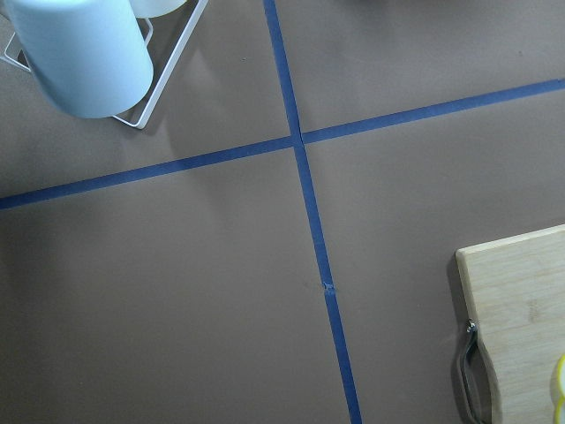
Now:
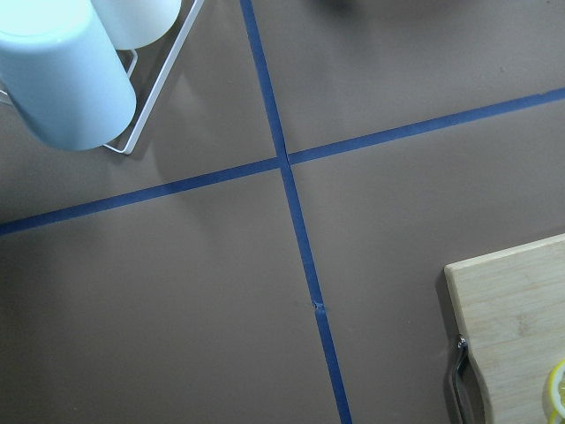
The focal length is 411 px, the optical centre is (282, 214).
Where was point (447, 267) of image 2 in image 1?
[459, 251]
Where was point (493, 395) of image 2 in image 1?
[501, 380]
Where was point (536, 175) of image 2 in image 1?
[551, 161]
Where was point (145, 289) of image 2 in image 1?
[154, 265]
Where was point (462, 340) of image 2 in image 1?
[471, 325]
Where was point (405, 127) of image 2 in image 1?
[421, 109]
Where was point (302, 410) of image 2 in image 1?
[308, 390]
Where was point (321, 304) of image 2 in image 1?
[331, 285]
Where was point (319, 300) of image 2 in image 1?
[328, 281]
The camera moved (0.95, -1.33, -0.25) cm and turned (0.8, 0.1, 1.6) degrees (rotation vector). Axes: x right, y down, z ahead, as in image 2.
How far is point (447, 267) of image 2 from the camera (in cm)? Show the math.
Match in image 1: (459, 251)
Lens distortion: small
Without the rotation = (459, 251) rotated by (-0.8, -0.1, -1.6) degrees = (459, 252)
Disparity in y = 252 - 267 = -15 px
Pixels from centre = 252 - 214 = 38 px
Depth = (focal length · move down - pixels from centre · move ahead) / disparity = (411 · (-1.33) - 38 · (-0.25)) / (-15) = (-546.63 - (-9.5)) / (-15) = -537.13 / (-15) = 35.8 cm
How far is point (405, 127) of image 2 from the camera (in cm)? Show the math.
Match in image 1: (421, 109)
Lens distortion: small
Without the rotation = (421, 109) rotated by (-0.8, -0.1, -1.6) degrees = (417, 111)
Disparity in y = 111 - 127 = -16 px
Pixels from centre = 111 - 214 = -103 px
Depth = (focal length · move down - pixels from centre · move ahead) / disparity = (411 · (-1.33) - (-103) · (-0.25)) / (-16) = (-546.63 - 25.75) / (-16) = -572.38 / (-16) = 35.8 cm
